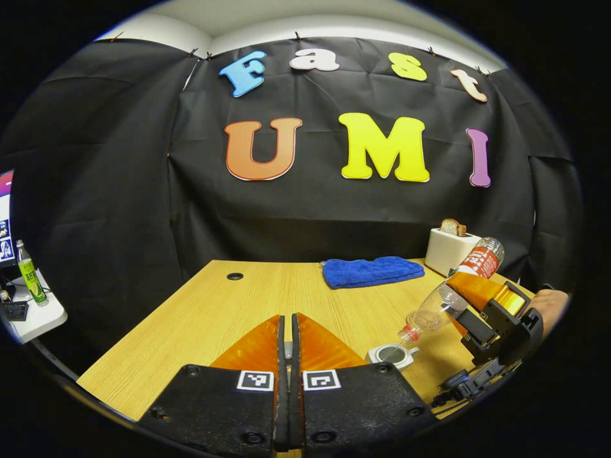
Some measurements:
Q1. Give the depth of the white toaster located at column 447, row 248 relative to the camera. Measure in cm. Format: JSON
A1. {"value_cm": 56.6}

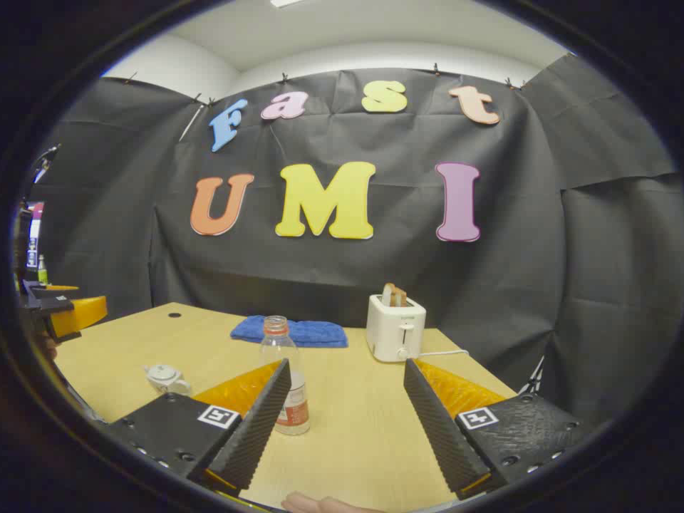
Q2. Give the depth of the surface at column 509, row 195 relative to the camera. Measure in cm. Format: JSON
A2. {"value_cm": 60.0}

